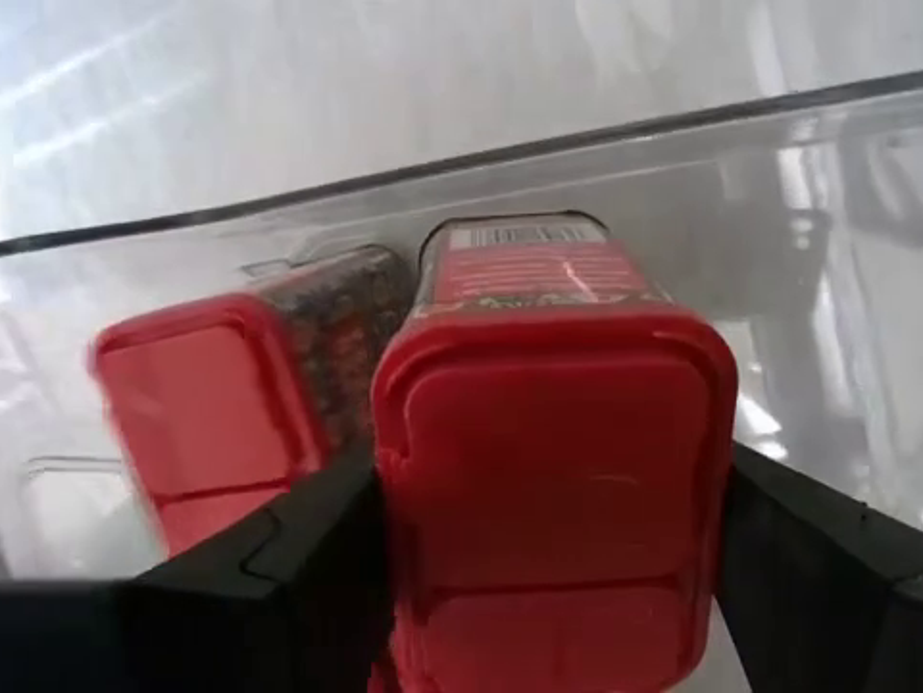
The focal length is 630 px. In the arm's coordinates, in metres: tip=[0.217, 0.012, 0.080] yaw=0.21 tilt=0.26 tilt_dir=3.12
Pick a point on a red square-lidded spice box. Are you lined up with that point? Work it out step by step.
Red square-lidded spice box: at (548, 443)
Spot straight below the gripper: (551, 460)
Error right in the image: about 0.003 m
Error up in the image: about 0.015 m
Image right, in the arm's axes = (cos(yaw), sin(yaw)) = (cos(0.21), sin(0.21)) = (0.978, 0.208)
Image up, in the arm's axes = (-sin(yaw), cos(yaw)) = (-0.208, 0.978)
Move = error right * image right + error up * image up = 0.003 * (0.978, 0.208) + 0.015 * (-0.208, 0.978) = (0.000, 0.015) m
Target = tip + move = (0.217, 0.012) + (0.000, 0.015) = (0.217, 0.027) m
Distance to move = sqrt(0.000^2 + 0.015^2) = 0.015 m
Lined up (within 0.02 m)? 0.015 < 0.02, so yes
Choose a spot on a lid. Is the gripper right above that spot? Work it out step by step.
Lid: at (404, 462)
Spot straight below the gripper: (551, 460)
Error right in the image: about -0.016 m
Error up in the image: about 0.013 m
Image right, in the arm's axes = (cos(yaw), sin(yaw)) = (cos(0.21), sin(0.21)) = (0.978, 0.208)
Image up, in the arm's axes = (-sin(yaw), cos(yaw)) = (-0.208, 0.978)
Move = error right * image right + error up * image up = -0.016 * (0.978, 0.208) + 0.013 * (-0.208, 0.978) = (-0.018, 0.009) m
Target = tip + move = (0.217, 0.012) + (-0.018, 0.009) = (0.199, 0.021) m
Distance to move = sqrt((-0.018)^2 + 0.009^2) = 0.02012 m
Lined up (within 0.02 m)? 0.02012 >= 0.02, so no
